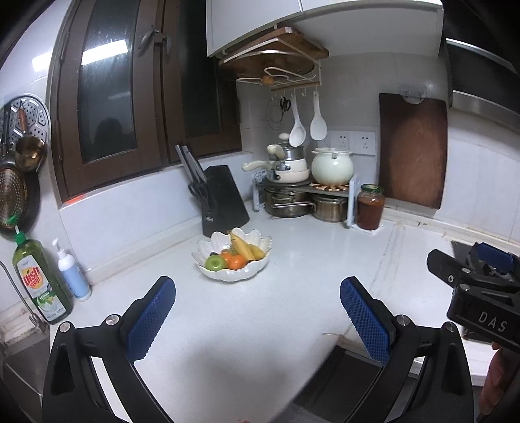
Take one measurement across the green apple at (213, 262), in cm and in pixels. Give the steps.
Real span ≈ 4.7 cm
Edges: (205, 262), (226, 262)
Span in pixels = 226 − 205 = 21 px
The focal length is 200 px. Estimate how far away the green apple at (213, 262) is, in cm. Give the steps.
Depth = focal length × real span / span in pixels = 200 × 4.7 / 21 = 44.8 cm
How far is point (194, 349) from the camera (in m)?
0.280
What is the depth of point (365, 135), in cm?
62.3
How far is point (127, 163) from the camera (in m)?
0.494
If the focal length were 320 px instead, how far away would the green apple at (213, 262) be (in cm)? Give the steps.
Depth = focal length × real span / span in pixels = 320 × 4.7 / 21 = 71.6 cm
